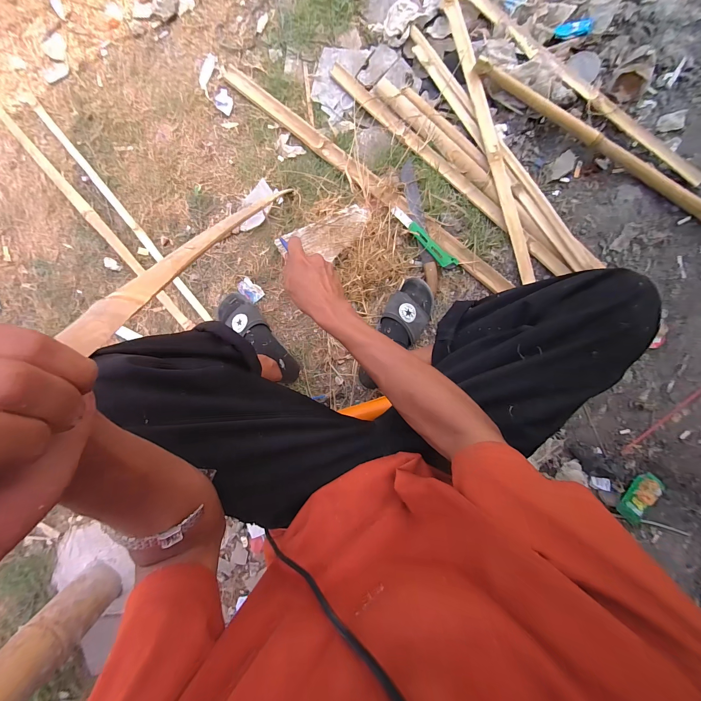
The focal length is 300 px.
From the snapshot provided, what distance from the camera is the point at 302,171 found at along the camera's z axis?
29.14 inches

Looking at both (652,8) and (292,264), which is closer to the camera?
(292,264)

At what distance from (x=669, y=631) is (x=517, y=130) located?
0.893 meters

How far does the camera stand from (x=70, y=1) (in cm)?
75.5

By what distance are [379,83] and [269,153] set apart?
1.007ft

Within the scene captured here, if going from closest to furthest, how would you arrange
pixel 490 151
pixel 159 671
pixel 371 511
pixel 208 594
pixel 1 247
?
pixel 159 671 < pixel 208 594 < pixel 371 511 < pixel 490 151 < pixel 1 247

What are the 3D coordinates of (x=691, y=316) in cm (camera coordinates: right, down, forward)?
(78.1, -7.8, 69.4)

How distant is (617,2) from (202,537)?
1309mm

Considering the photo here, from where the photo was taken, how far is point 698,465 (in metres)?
0.706

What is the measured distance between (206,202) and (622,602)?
930mm

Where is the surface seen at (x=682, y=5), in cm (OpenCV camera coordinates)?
(77.0, -80.0, 70.2)

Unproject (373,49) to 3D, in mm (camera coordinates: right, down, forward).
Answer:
(55, -724, 727)

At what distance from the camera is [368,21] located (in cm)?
71.9

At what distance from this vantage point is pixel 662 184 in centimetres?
66.9

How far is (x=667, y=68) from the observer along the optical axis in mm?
701

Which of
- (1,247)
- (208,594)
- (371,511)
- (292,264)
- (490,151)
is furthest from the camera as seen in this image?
(1,247)

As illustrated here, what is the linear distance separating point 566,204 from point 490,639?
85.0cm

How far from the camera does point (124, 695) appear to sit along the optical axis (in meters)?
0.204

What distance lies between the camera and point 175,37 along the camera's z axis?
755 mm

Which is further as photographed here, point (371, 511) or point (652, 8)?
point (652, 8)

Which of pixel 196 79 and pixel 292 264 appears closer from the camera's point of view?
pixel 292 264

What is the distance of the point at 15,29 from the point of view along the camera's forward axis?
76.2 centimetres

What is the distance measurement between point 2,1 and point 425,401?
54.70 inches
